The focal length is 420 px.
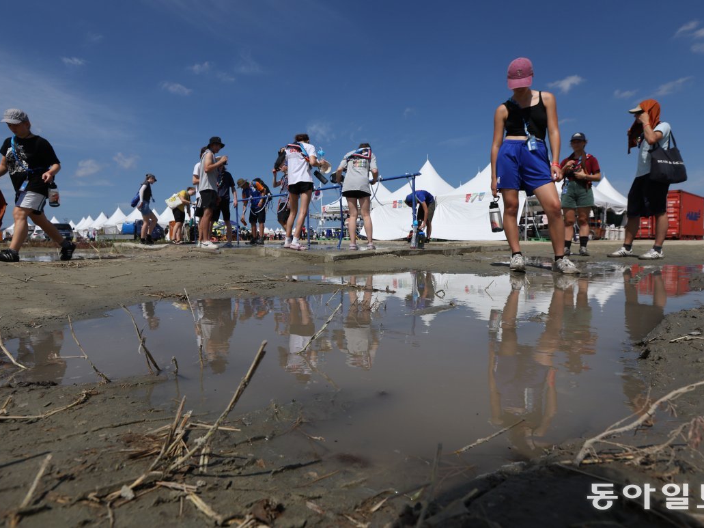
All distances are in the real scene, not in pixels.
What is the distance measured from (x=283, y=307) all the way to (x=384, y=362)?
121 centimetres

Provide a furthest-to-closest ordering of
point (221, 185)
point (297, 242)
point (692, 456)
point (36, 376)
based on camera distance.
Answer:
point (221, 185)
point (297, 242)
point (36, 376)
point (692, 456)

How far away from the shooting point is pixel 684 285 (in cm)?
344

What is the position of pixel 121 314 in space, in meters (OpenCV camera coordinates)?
(-1.32, 0.29, 2.35)

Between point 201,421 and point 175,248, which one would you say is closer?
point 201,421

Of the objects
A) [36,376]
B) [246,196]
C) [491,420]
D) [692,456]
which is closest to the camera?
[692,456]

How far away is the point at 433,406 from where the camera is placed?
1.15m

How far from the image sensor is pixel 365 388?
127cm

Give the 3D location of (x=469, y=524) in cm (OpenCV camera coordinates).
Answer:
(19, 42, 69)

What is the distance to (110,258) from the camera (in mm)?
5431

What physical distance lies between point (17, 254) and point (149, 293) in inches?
120

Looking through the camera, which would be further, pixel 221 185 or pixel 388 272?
pixel 221 185

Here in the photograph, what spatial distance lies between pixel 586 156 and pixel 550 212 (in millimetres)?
3310

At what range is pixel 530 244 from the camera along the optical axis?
1179 cm

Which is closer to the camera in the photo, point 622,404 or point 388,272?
point 622,404

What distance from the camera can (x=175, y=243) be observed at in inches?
409

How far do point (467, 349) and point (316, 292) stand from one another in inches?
64.3

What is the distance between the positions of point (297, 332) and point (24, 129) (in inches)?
196

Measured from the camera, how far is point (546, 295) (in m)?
2.96

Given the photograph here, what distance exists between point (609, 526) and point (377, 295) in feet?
7.42

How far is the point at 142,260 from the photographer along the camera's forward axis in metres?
4.94

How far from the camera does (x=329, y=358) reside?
155cm

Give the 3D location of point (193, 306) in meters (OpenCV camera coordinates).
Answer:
(-0.98, 0.26, 2.57)
